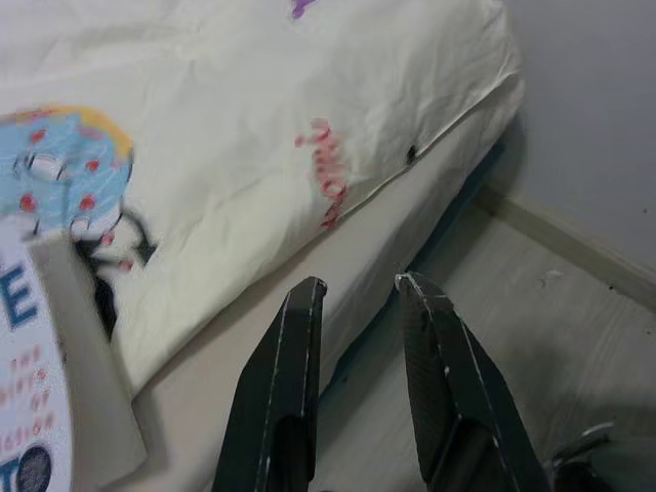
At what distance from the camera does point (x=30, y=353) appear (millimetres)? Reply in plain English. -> Measured from the camera, point (x=30, y=353) is 266 mm away.
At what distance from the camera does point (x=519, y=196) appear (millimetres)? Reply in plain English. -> Measured from the camera, point (x=519, y=196) is 746 mm away.
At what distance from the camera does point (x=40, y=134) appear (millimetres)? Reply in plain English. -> Measured from the camera, point (x=40, y=134) is 338 mm away.
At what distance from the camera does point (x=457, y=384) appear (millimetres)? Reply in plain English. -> Measured from the camera, point (x=457, y=384) is 71 mm away.
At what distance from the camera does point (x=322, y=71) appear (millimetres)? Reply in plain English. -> Measured from the camera, point (x=322, y=71) is 357 mm away.
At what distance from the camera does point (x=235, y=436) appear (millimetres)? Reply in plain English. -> Measured from the camera, point (x=235, y=436) is 65 mm away.
